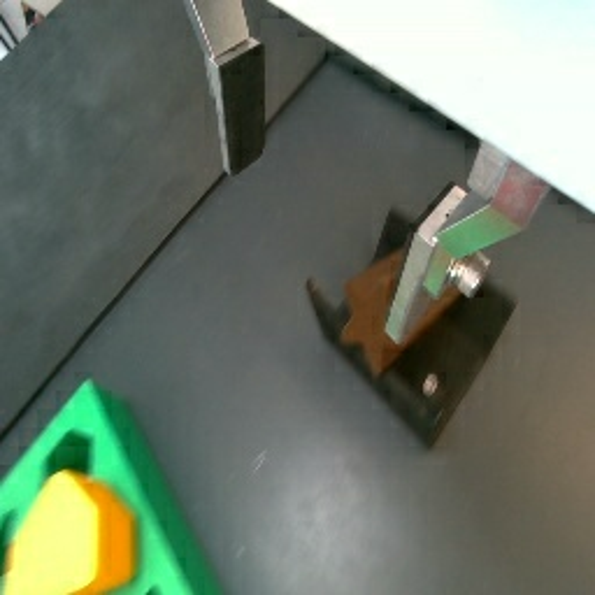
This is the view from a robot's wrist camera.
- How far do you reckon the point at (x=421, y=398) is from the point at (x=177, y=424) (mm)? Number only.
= 227
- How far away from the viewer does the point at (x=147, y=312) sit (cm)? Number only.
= 41.4
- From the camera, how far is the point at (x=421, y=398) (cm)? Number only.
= 29.8
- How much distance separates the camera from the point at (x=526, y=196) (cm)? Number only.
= 8.5
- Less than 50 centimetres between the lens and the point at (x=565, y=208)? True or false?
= True.
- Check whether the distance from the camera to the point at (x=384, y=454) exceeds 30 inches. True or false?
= False.
